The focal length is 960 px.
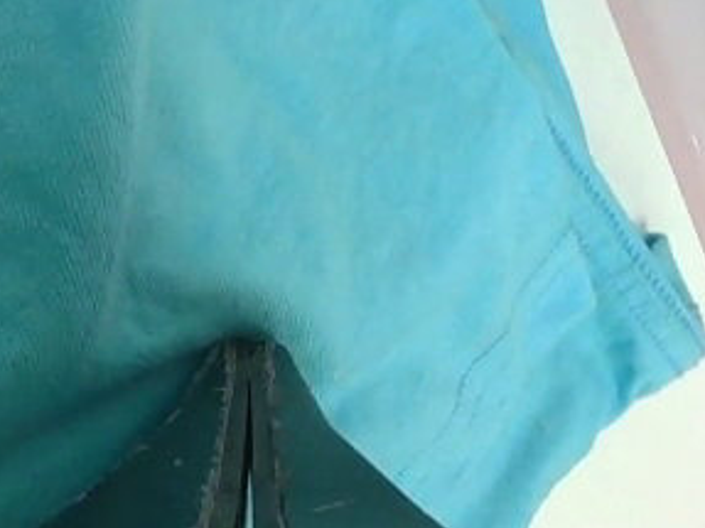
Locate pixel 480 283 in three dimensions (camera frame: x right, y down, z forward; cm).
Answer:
(2.5, 0.4, 19.5)

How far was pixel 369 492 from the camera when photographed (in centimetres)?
9.4

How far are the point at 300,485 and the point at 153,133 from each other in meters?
0.06

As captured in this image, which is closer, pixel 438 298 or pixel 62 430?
pixel 62 430

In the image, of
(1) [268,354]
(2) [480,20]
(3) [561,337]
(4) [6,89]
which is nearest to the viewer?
(4) [6,89]

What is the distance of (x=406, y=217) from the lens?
0.569ft

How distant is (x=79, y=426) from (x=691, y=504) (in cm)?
25.8

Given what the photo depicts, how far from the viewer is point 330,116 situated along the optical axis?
15.5cm

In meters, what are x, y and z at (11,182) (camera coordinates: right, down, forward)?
(-0.042, -0.010, 0.116)

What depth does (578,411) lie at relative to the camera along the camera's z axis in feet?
0.80

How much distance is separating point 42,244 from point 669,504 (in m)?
0.26

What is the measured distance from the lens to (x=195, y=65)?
133 millimetres

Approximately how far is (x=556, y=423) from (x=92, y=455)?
0.459 ft

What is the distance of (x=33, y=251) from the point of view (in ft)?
0.39

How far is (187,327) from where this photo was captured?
140 millimetres

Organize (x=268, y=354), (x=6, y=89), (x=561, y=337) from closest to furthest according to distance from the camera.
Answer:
(x=6, y=89), (x=268, y=354), (x=561, y=337)

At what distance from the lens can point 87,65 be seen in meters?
0.12

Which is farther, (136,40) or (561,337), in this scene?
(561,337)

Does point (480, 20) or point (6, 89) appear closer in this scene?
point (6, 89)

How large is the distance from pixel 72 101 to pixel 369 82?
0.06 meters

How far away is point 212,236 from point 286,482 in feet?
0.17

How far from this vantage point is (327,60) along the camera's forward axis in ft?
0.50

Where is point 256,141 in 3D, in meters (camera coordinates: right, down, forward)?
(-0.015, -0.018, 0.144)
